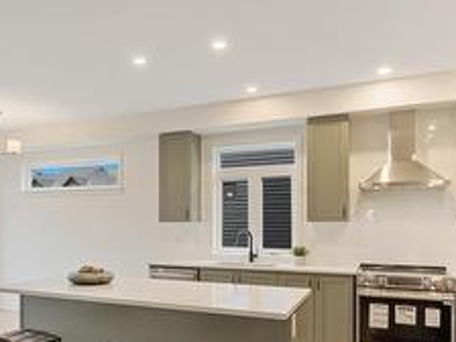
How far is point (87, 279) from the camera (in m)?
3.450
